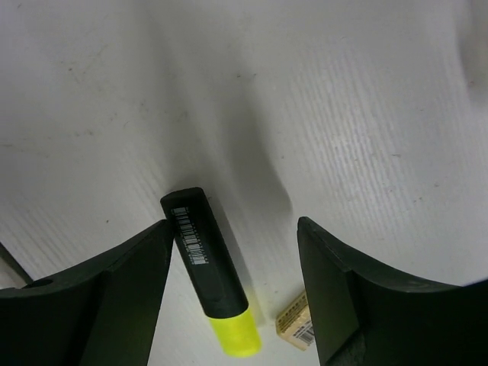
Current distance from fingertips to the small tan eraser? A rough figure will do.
8 cm.
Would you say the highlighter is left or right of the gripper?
Left.
